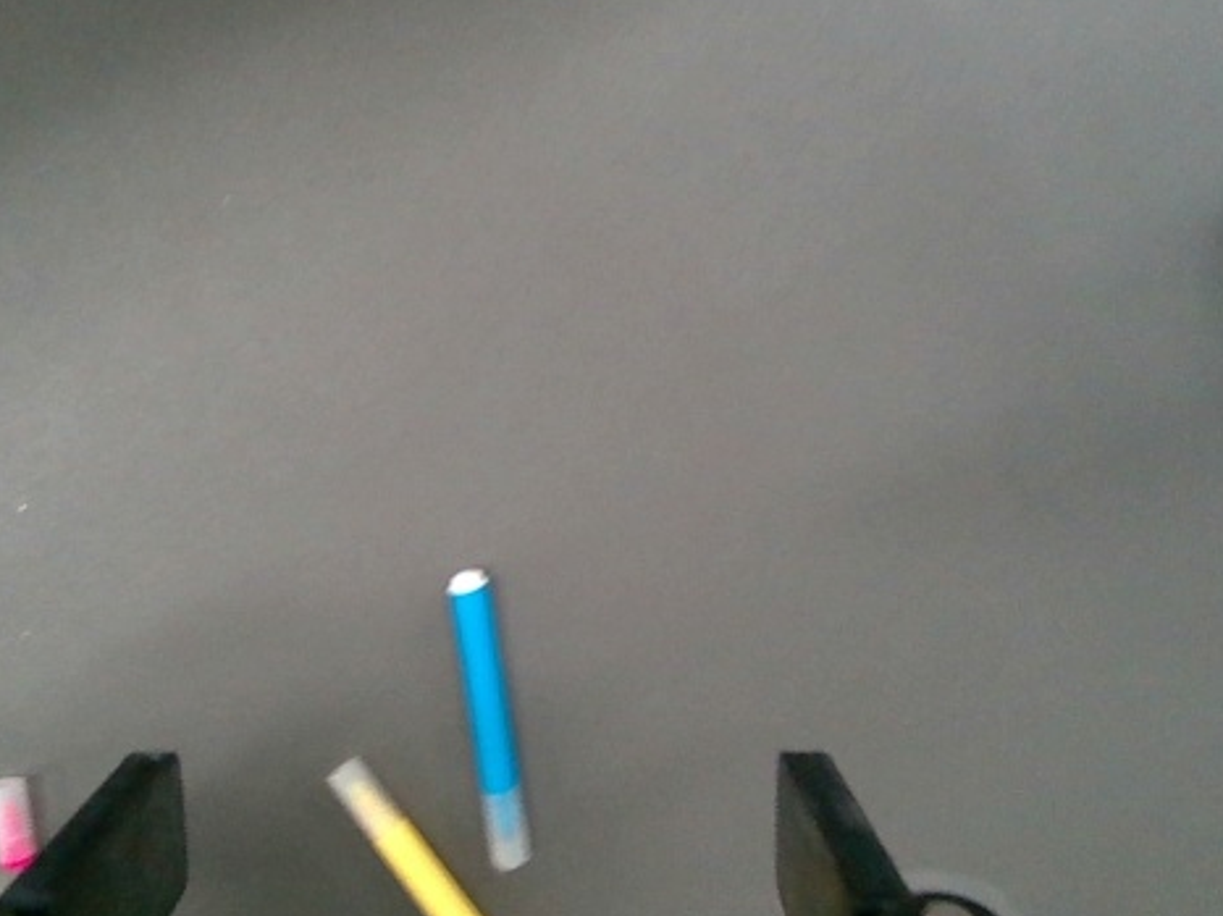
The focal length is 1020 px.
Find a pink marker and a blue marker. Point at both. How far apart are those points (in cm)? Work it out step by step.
Pink marker: pixel (9, 796), depth ~ 46.5 cm
Blue marker: pixel (471, 586), depth ~ 43.8 cm
Gap across the image ~ 23.8 cm
Depth gap = 46.5 - 43.8 = 2.7 cm
Total distance = sqrt(gap across the image**2 + depth gap**2) = sqrt(23.8**2 + 2.7**2) = 24.0 cm
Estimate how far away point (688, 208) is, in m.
0.419
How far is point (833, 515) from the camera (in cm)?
43.1
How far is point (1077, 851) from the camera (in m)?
0.443
